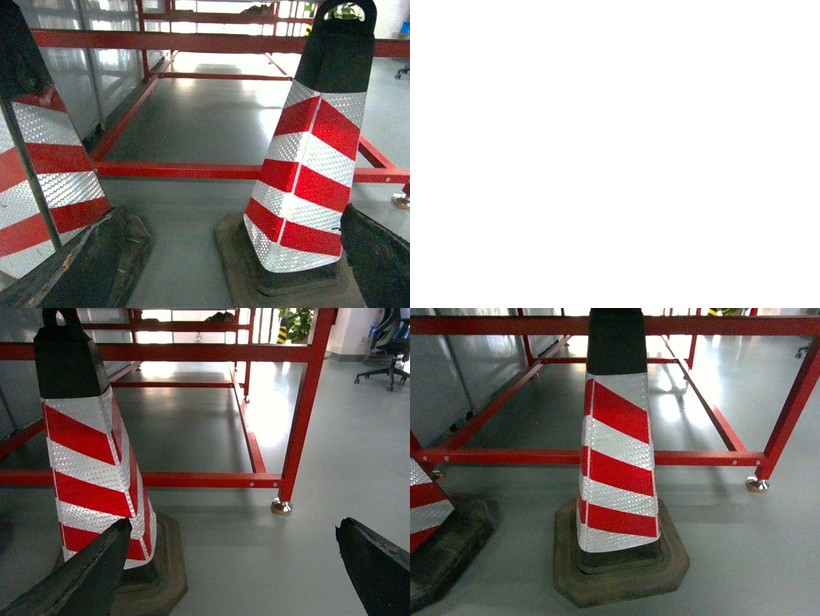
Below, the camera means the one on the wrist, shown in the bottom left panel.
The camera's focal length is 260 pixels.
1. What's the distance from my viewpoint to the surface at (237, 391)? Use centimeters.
It's 186.5 centimeters away.
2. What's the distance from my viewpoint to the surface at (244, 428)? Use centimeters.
It's 129.4 centimeters away.
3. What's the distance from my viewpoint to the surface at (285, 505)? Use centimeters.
It's 95.9 centimeters away.
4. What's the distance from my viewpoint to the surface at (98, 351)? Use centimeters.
It's 48.2 centimeters away.
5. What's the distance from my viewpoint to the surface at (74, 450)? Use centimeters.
It's 49.2 centimeters away.
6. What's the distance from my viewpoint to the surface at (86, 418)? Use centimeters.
It's 47.4 centimeters away.
